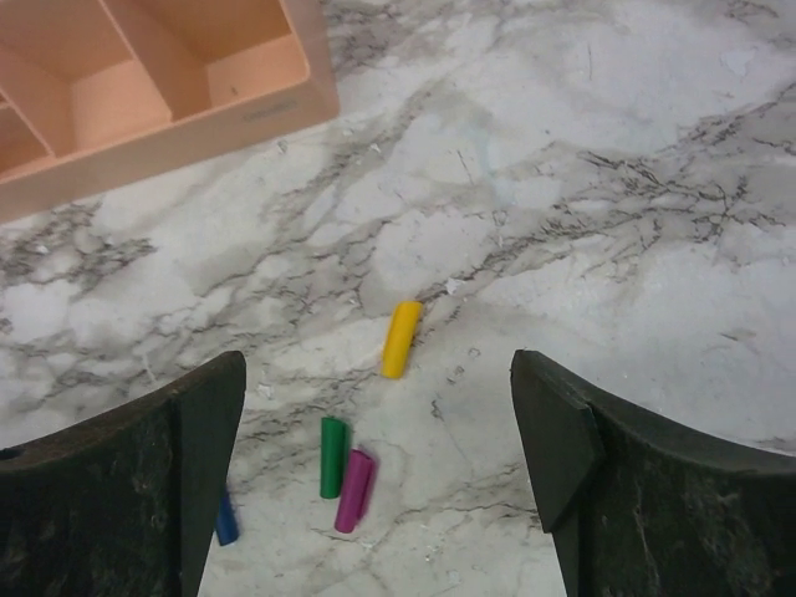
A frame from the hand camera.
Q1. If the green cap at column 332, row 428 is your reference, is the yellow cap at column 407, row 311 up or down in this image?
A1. Up.

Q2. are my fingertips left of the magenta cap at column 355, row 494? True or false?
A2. False.

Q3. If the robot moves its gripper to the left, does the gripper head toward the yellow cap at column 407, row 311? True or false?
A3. False.

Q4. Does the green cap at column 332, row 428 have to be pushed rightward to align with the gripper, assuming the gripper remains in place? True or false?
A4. True.

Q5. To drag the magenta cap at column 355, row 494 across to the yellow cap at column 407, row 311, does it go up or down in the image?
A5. Up.

